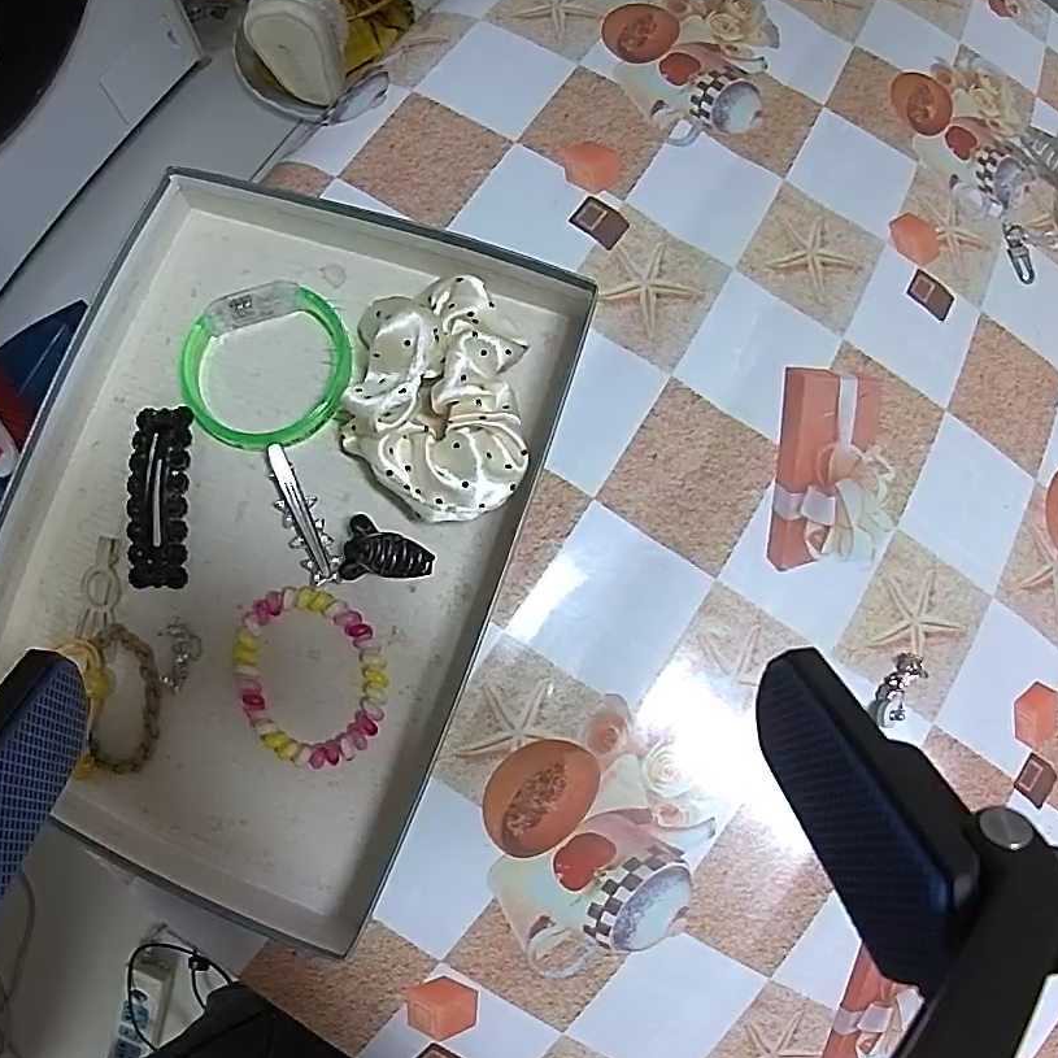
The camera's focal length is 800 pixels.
**Question:** What's the scrunchie's width? (Unit: mm)
**Answer:** 69 millimetres

**Question:** What length does the scrunchie have? (Unit: mm)
**Answer:** 98 millimetres

**Question:** Find the depth of the scrunchie. (Unit: mm)
**Answer:** 321 millimetres

**Question:** Judging from the image, how far is the scrunchie seen at (448, 404) from the tray seen at (253, 904)? (Unit: mm)
**Answer:** 223 millimetres

